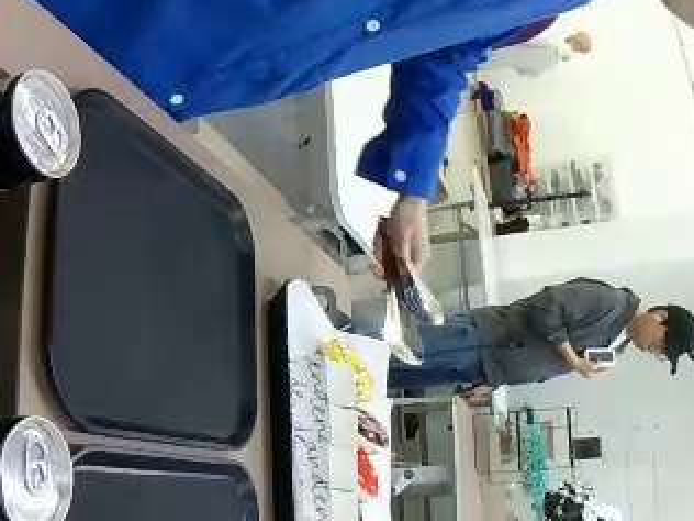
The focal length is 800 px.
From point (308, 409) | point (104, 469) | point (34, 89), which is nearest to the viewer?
point (34, 89)

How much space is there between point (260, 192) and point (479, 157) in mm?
3570

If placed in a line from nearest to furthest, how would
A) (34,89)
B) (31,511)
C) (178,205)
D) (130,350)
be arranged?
1. (31,511)
2. (34,89)
3. (130,350)
4. (178,205)

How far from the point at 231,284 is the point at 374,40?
11.17 inches

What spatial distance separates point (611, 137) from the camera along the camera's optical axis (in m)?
4.261

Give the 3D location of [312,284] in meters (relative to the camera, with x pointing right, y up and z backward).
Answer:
(-0.045, -0.032, -1.067)

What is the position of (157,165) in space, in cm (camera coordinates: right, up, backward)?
(-16.7, 8.6, -69.1)

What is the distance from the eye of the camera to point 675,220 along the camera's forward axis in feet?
13.783

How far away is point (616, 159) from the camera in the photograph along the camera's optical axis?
4.300 metres

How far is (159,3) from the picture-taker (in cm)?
67.2

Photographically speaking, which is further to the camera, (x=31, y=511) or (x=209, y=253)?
(x=209, y=253)

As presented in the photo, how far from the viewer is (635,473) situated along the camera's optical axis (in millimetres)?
4413

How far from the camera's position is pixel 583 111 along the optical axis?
4.264m

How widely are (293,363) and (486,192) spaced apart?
3.552 meters

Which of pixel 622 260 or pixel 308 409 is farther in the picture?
pixel 622 260

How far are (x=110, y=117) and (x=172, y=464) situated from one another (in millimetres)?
293

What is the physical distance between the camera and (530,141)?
448.9cm

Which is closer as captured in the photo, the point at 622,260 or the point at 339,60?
the point at 339,60

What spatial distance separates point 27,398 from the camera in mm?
483

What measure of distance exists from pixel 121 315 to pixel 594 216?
406.5 cm

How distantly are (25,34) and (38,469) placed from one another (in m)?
0.351

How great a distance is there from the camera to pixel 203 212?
2.528ft

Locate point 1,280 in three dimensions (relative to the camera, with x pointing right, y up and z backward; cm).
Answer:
(-20.9, -0.8, -45.2)
